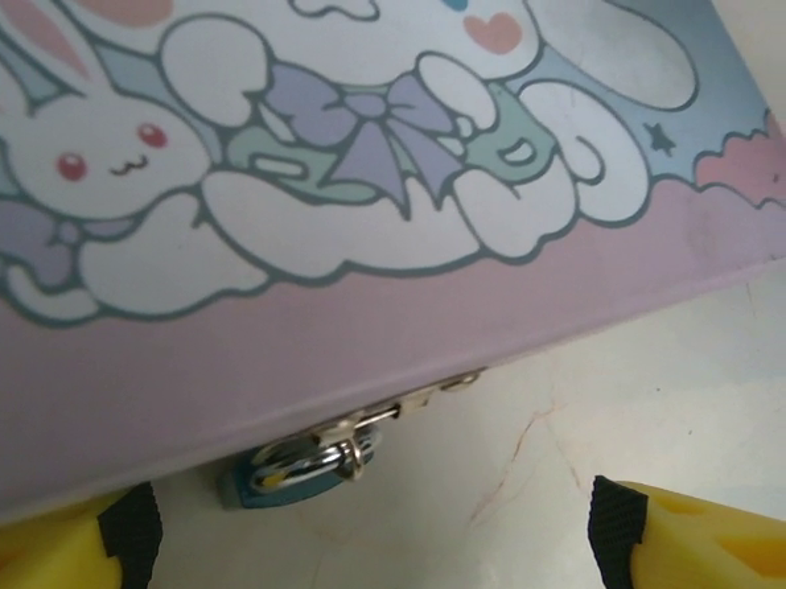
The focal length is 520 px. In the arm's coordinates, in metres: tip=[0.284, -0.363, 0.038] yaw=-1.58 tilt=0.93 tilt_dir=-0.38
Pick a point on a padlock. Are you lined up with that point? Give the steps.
Padlock: at (287, 473)
Where the gripper would land if lowered vertically: (330, 513)
Gap right in the picture ≈ -0.014 m
Gap up in the picture ≈ 0.007 m
Picture right, in the arm's axes = (cos(yaw), sin(yaw)) = (cos(-1.58), sin(-1.58)) = (-0.009, -1.000)
Picture up, in the arm's axes = (-sin(yaw), cos(yaw)) = (1.000, -0.009)
Move = gap right · picture right + gap up · picture up = -0.014 · (-0.009, -1.000) + 0.007 · (1.000, -0.009) = (0.007, 0.014) m
Goal = tip + move = (0.284, -0.363) + (0.007, 0.014) = (0.291, -0.349) m
Distance to move = √(0.007² + 0.014²) = 0.016 m
Lined up (within 0.02 m)? 0.016 < 0.02, so yes
